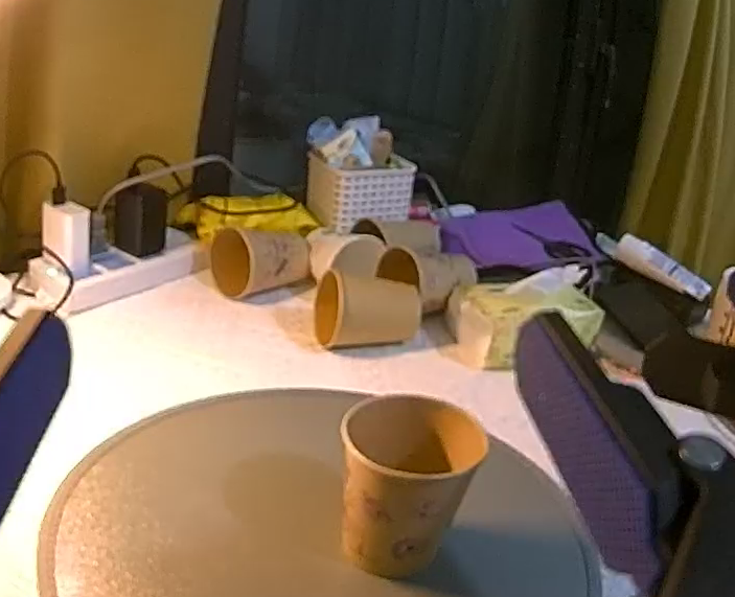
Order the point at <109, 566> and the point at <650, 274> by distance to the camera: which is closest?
The point at <109, 566>
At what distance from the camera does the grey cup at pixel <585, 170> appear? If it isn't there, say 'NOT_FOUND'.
NOT_FOUND
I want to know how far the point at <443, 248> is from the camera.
Roughly 0.746m
